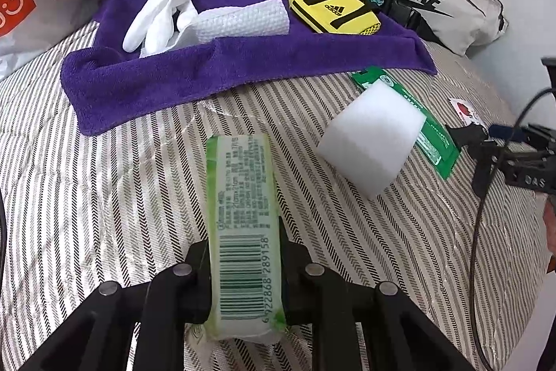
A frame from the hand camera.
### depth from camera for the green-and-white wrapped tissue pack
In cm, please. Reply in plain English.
8.6 cm.

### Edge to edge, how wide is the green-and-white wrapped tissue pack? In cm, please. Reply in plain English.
Roughly 2.6 cm.

